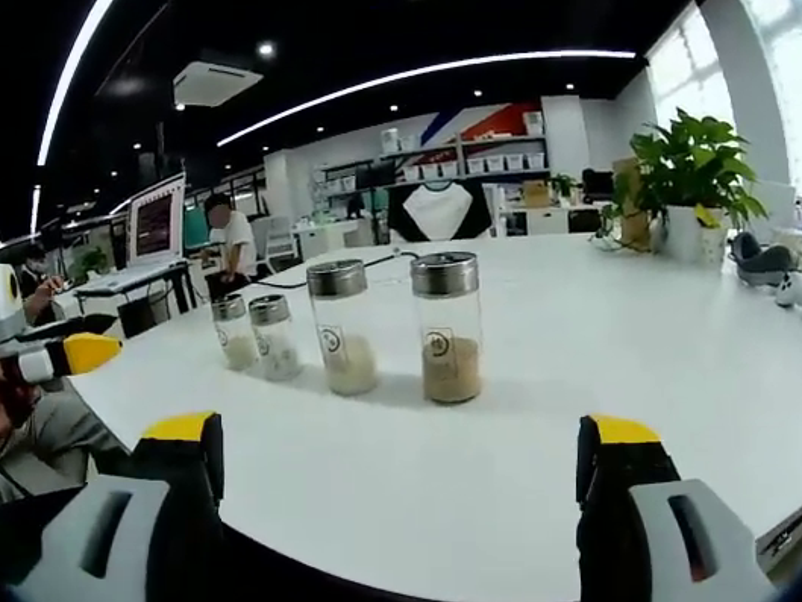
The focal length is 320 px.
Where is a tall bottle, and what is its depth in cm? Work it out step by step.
Position in the image: (341, 326)
Edge pixels: (318, 331), (366, 324)
Apparent size = sqrt((366 - 318)**2 + (331 - 324)**2) = 49 px
Real size ~ 4.4 cm
Distance from the camera = focal length * real size / apparent size = 320 * 4.4 / 49 = 28.7 cm
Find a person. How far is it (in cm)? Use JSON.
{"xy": [237, 238], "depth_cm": 229.0}
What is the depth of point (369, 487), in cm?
17.3
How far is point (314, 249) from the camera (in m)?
3.635
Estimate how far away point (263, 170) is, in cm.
601.3
